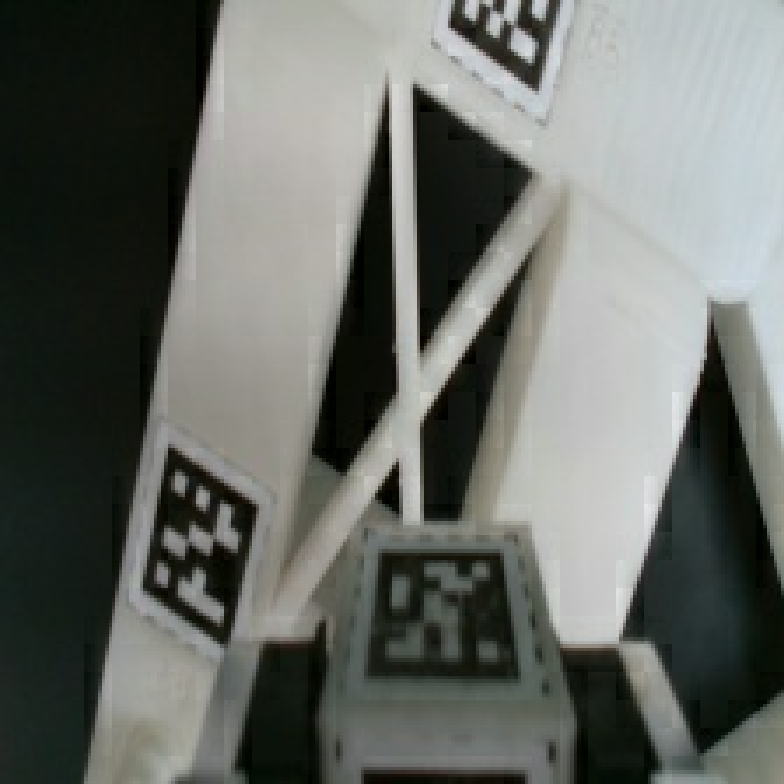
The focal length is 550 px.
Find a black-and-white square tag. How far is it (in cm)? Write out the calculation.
Location: (204, 519)
Edges: (140, 529), (260, 556)
Span in pixels = √((260 - 140)² + (556 - 529)²) = 123 px
True span ≈ 2.7 cm
Distance from the camera = focal length · true span / span in pixels = 550 · 2.7 / 123 = 12.1 cm
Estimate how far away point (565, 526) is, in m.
0.12
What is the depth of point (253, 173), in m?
0.12
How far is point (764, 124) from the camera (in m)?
0.11
